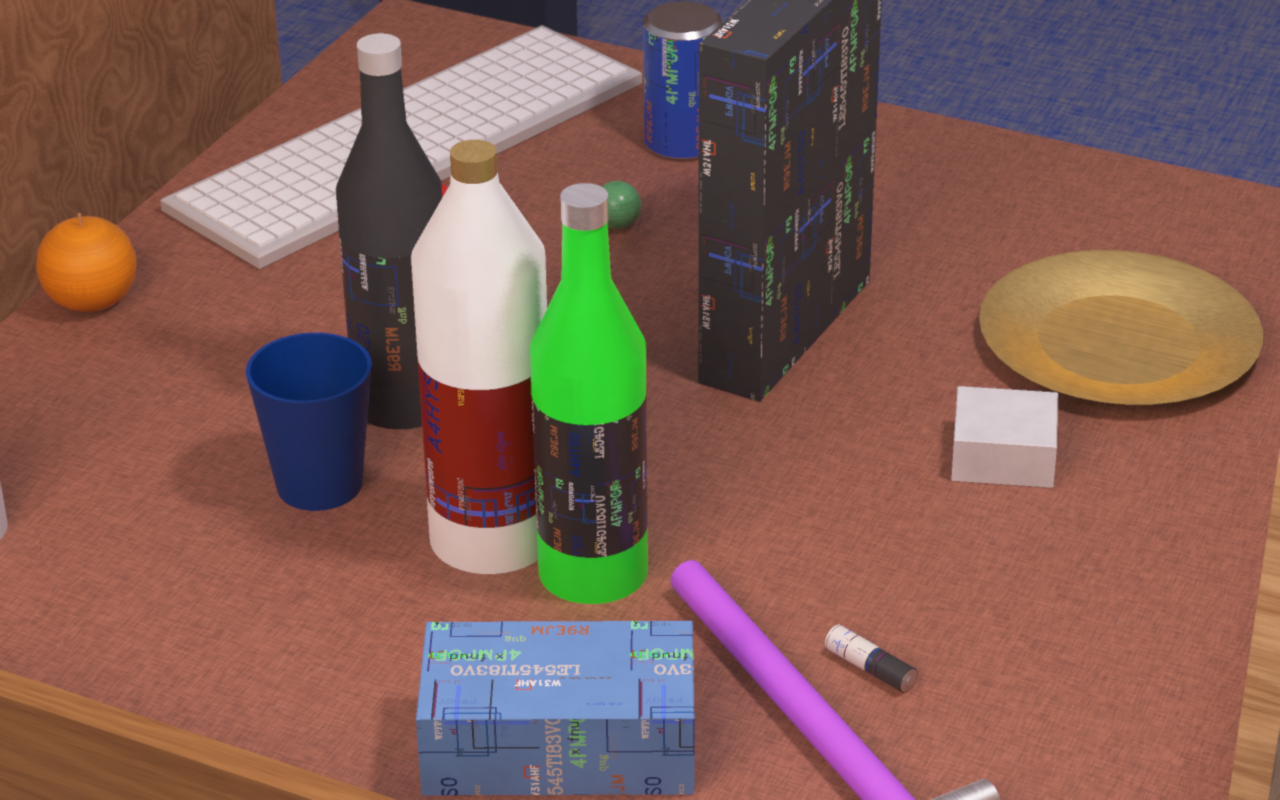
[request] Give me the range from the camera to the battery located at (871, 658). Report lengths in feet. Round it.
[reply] 6
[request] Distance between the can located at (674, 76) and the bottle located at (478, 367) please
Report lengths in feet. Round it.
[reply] 2
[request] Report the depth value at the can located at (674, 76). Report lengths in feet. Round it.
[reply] 8
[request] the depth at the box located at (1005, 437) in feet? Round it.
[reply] 7
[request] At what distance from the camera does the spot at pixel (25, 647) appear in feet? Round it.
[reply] 6
